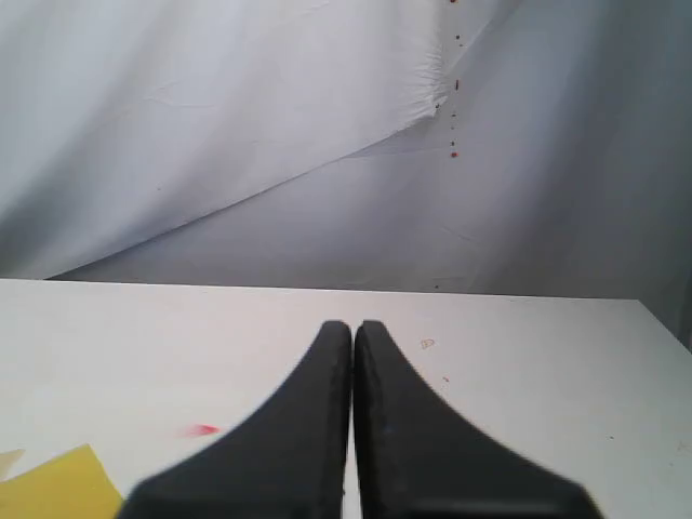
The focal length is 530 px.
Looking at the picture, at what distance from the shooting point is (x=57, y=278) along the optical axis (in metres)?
0.98

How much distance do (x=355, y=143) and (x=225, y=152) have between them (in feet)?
0.70

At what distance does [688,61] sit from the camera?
789mm

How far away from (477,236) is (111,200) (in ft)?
2.06

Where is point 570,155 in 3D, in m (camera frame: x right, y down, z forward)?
(0.360, -0.132, 0.857)

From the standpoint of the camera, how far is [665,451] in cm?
43.6

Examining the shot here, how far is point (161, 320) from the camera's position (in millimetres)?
650

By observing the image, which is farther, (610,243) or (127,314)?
(610,243)

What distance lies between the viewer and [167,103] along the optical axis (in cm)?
84.2

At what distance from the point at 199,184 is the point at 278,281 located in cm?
22.7

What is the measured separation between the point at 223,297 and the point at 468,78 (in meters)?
0.50

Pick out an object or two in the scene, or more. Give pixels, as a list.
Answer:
- sponge (60, 488)

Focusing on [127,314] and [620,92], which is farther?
[620,92]

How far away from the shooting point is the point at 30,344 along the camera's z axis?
1.975 feet

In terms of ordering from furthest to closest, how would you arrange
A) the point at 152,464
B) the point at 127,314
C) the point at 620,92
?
the point at 620,92, the point at 127,314, the point at 152,464

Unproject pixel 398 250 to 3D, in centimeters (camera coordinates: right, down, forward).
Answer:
(9.6, 2.2, 95.0)

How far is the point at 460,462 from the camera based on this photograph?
0.07m

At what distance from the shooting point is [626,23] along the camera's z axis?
77.6 centimetres
